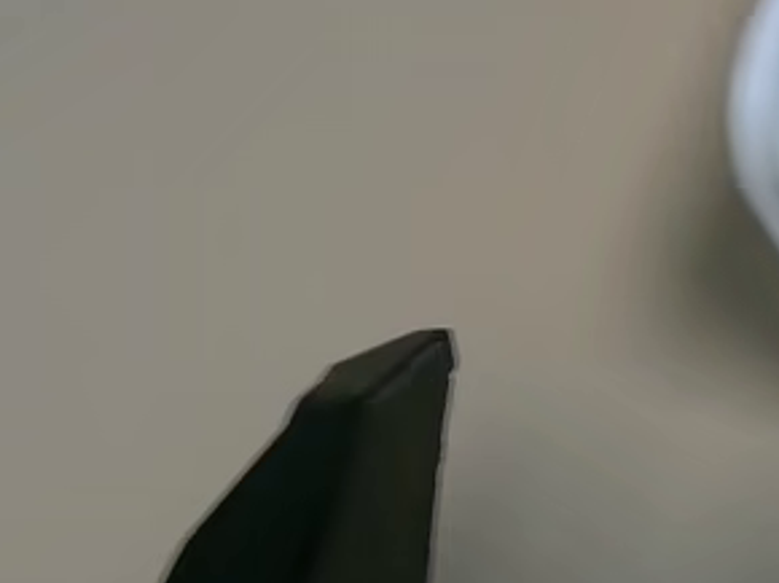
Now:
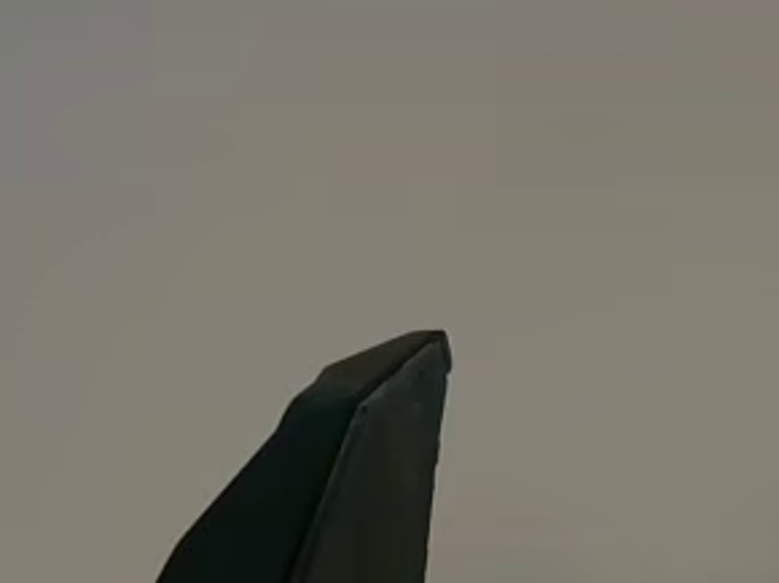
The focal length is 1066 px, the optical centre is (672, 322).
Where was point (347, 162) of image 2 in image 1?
out of view
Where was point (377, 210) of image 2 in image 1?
out of view
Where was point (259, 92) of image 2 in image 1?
out of view
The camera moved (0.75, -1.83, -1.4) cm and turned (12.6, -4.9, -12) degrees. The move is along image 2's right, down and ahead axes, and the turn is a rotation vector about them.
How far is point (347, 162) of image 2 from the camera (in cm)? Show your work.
Same point in image 1: out of view, so can't triangulate
Depth by eye ≈ 34.2 cm
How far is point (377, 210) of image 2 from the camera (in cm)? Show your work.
Same point in image 1: out of view, so can't triangulate
Depth by eye ≈ 32.8 cm
